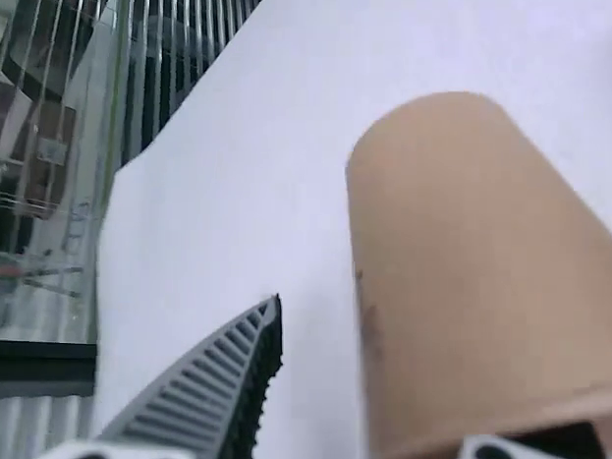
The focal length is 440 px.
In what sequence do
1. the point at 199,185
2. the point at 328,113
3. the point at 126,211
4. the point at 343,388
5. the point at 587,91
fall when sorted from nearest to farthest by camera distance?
the point at 587,91
the point at 343,388
the point at 328,113
the point at 199,185
the point at 126,211

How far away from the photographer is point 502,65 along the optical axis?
0.17 metres

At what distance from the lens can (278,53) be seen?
29.3cm

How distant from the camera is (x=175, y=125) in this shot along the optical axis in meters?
0.40

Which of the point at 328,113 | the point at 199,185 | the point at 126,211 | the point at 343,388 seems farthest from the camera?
the point at 126,211

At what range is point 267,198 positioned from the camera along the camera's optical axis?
10.51 inches

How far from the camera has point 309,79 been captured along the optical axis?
260 mm

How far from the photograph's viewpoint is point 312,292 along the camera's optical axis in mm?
218

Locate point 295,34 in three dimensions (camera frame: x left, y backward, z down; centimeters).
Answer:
(0.7, -28.1, -12.3)

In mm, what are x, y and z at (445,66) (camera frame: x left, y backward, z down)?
(-58, -187, -68)

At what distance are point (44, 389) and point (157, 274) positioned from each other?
0.460 feet

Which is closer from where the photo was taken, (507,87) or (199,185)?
(507,87)

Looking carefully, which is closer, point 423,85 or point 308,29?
point 423,85

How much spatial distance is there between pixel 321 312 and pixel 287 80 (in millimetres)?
150

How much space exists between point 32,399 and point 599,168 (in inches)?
17.35

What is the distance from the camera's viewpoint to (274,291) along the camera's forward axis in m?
0.24

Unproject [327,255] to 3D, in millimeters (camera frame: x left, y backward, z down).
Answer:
(-11, -215, 12)

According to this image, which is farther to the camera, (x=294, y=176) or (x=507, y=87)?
(x=294, y=176)

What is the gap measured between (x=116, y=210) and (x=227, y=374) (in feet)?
1.43

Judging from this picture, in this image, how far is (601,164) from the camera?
133 millimetres

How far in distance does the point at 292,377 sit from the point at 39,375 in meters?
0.27

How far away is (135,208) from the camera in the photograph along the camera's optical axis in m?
0.44

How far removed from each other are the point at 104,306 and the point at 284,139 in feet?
0.96
